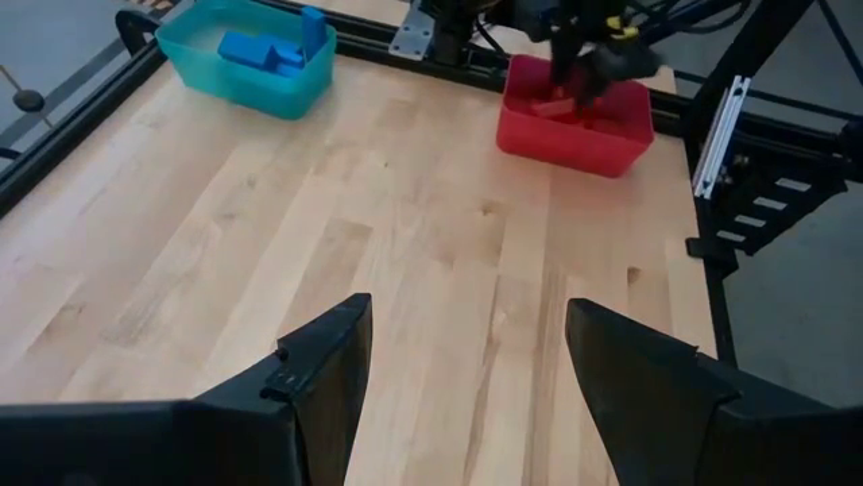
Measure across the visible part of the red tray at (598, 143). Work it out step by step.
Actual size ≈ 19.3 cm
Edges: (504, 101), (653, 137)
Size in pixels = √((653 − 504)² + (137 − 101)²) = 153 px
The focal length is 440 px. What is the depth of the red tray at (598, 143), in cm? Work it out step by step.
Depth = focal length × actual size ÷ size in pixels = 440 × 19.3 ÷ 153 = 55.5 cm
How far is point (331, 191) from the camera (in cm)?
50.2
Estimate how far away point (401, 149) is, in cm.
55.5
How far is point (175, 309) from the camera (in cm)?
40.2
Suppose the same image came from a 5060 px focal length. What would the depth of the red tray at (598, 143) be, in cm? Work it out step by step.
Depth = focal length × actual size ÷ size in pixels = 5060 × 19.3 ÷ 153 = 638.3 cm
